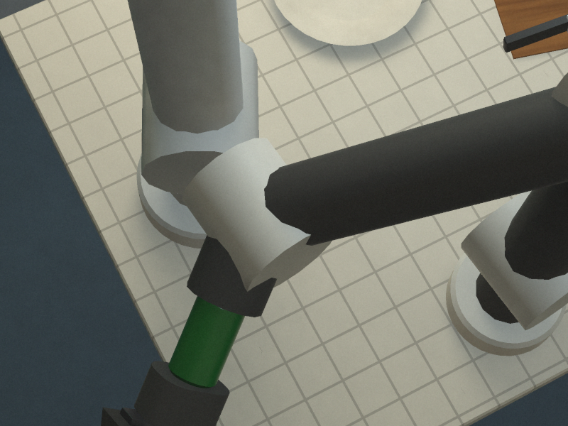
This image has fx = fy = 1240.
Depth reading at the spot at pixel (512, 201)? Tell me briefly. Around 3.3 feet.
The spot at pixel (350, 9) — depth? Tell me briefly. The depth is 4.1 feet.
How much more depth does the spot at pixel (414, 381) have than the spot at pixel (219, 367)? Tell me briefly. Around 0.6 feet, I think.
